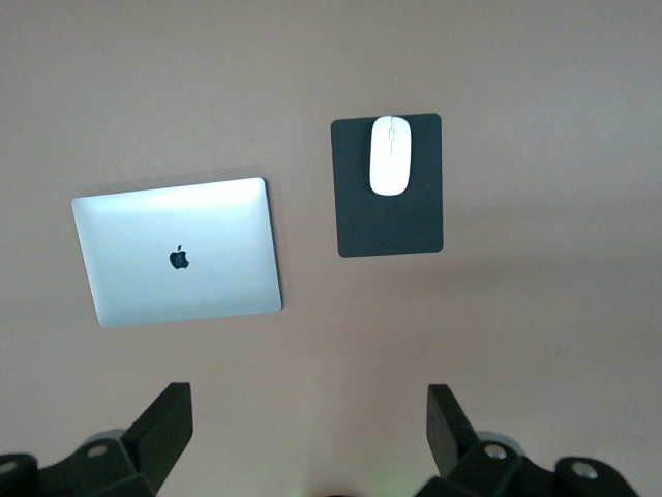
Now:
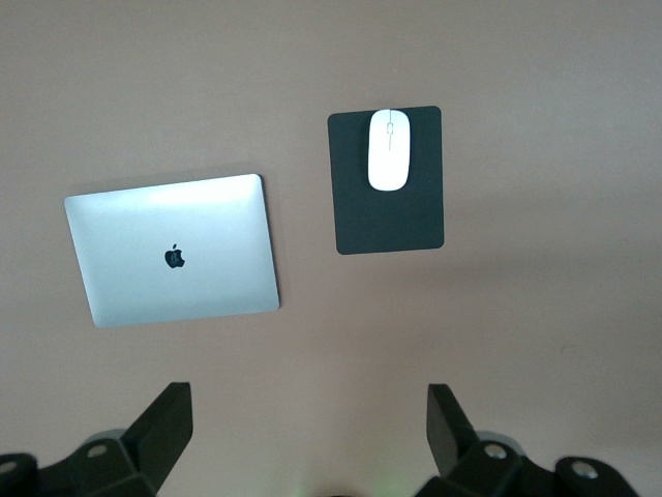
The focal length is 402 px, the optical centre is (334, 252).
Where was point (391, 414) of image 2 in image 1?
[390, 415]
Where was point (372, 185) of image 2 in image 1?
[374, 190]
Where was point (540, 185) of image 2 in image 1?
[537, 191]
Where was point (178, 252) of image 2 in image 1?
[183, 253]
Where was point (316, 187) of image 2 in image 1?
[318, 191]
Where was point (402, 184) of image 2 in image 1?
[403, 189]
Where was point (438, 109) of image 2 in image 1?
[438, 116]
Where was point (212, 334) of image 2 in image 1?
[215, 335]
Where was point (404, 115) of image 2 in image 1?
[406, 122]
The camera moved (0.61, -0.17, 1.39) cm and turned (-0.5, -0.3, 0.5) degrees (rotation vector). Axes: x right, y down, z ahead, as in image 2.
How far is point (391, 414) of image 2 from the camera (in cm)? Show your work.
In image 1: (390, 415)
Lens distortion: small
With the camera's turn undone = (390, 415) rotated by (0.5, 0.3, -0.5) degrees = (393, 411)
Parallax in y = 411 - 414 = -3 px, too small to triangulate
Depth by eye ≈ 67.7 cm
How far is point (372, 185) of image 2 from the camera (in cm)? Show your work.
In image 1: (374, 190)
Lens distortion: small
With the camera's turn undone = (374, 190) rotated by (0.5, 0.3, -0.5) degrees = (376, 186)
Parallax in x = 376 - 372 = 4 px, too small to triangulate
Depth by eye ≈ 58.1 cm
